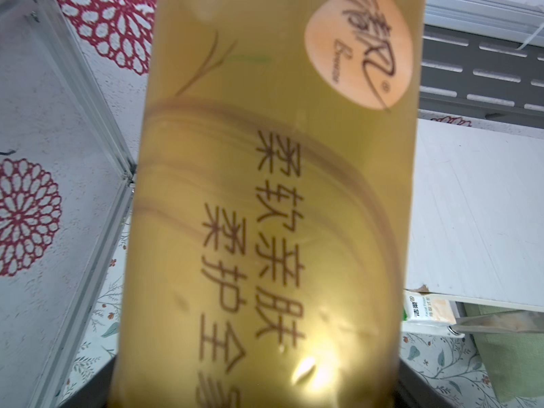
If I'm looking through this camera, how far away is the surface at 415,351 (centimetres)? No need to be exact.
49 cm.
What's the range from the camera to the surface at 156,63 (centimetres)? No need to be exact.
6 cm.
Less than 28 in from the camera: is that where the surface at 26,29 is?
Yep
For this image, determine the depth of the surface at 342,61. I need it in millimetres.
The surface at 342,61 sits about 61 mm away.
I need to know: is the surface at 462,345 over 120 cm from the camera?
Nope
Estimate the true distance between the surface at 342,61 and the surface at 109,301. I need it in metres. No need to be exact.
Roughly 0.55 m in a straight line.
